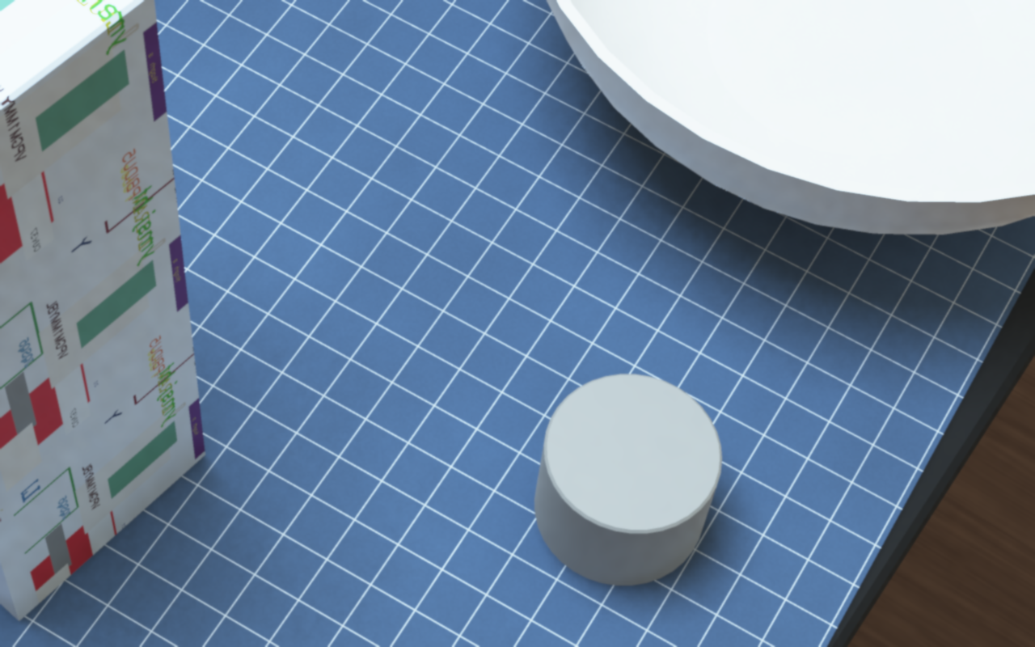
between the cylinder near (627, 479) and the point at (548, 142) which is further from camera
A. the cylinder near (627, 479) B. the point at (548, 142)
B.
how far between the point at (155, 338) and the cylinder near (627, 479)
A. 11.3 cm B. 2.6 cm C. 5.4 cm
A.
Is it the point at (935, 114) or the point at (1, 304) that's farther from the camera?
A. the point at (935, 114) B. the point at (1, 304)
A.
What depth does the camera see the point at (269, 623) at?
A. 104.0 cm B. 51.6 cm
B.
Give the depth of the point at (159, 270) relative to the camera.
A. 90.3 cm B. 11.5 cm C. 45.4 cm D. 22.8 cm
C.
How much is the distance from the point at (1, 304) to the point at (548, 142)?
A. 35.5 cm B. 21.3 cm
B.
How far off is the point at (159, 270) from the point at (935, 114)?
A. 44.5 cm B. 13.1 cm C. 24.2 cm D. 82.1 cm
C.
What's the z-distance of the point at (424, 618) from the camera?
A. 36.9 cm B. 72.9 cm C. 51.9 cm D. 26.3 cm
C.
